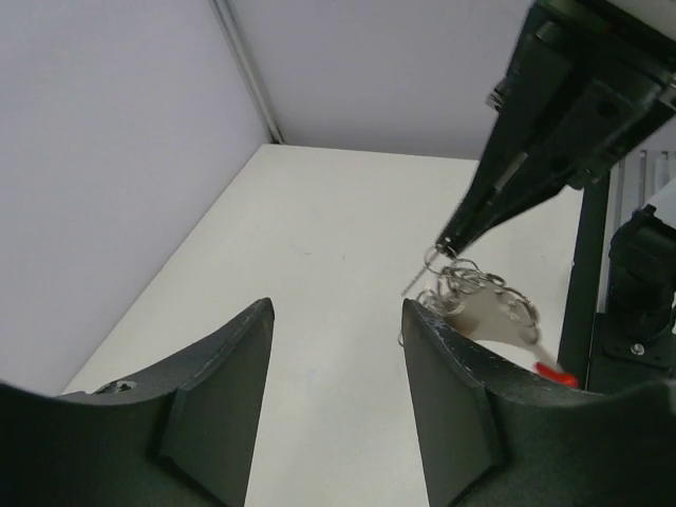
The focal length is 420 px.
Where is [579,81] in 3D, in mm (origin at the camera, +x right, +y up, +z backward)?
(96, 72, -165)

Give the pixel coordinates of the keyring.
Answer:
(481, 301)

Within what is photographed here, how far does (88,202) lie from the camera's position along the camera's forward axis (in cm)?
65.2

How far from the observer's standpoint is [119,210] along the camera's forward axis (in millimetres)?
704

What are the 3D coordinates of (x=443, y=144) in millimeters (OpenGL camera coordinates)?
(212, 239, -853)

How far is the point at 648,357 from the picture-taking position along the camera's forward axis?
1.606 feet

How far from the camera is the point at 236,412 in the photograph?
9.7 centimetres

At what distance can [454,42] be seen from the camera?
69.2cm

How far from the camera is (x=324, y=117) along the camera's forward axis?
3.070 feet

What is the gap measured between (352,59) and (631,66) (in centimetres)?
72.3

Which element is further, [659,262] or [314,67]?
[314,67]

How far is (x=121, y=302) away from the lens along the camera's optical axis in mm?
740

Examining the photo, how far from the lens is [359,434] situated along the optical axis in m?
0.52

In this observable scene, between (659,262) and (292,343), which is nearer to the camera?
(659,262)

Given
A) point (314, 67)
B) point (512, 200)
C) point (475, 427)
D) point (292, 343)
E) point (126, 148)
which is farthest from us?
point (314, 67)

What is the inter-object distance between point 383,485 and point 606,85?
1.517 ft

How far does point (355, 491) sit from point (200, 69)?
0.77 meters

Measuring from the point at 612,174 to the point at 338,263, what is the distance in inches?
18.86
